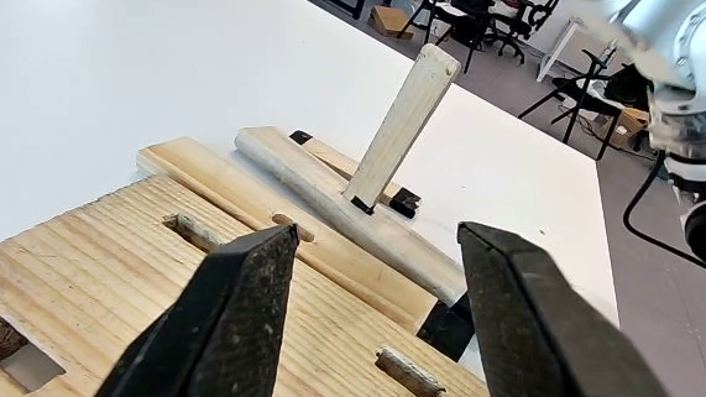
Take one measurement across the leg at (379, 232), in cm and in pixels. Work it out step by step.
Actual span ≈ 20.8 cm
Endpoints: (241, 130), (462, 294)
Span in the image = √((462 − 241)² + (294 − 130)²) = 275 px
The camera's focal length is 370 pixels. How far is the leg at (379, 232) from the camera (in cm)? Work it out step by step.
Depth = focal length × actual span ÷ span in the image = 370 × 20.8 ÷ 275 = 28.0 cm
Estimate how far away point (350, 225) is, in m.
0.264
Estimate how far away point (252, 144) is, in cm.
29.3
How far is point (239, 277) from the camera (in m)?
0.068
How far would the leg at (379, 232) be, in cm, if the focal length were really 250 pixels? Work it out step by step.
Depth = focal length × actual span ÷ span in the image = 250 × 20.8 ÷ 275 = 18.9 cm
